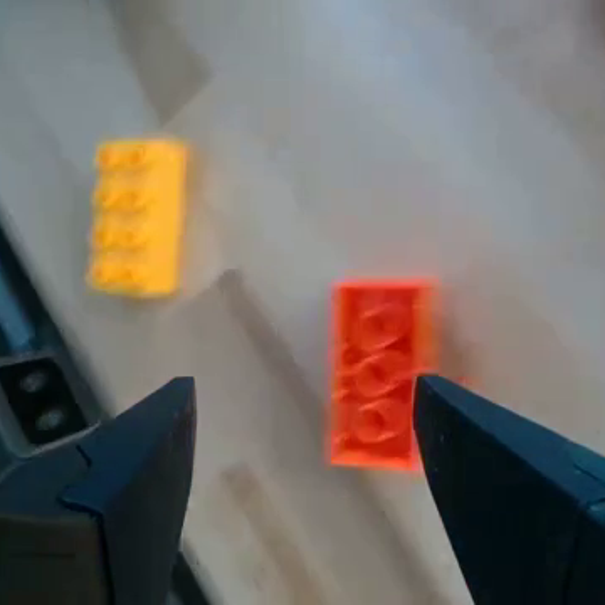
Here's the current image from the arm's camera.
Counting pixel columns from the left edge, does the orange-red block at [382, 310] sit in a higher-numbered column than the yellow two-by-four brick at [136, 234]? Yes.
From the camera's angle, does the orange-red block at [382, 310] head right if it's pushed away from the yellow two-by-four brick at [136, 234]? Yes.
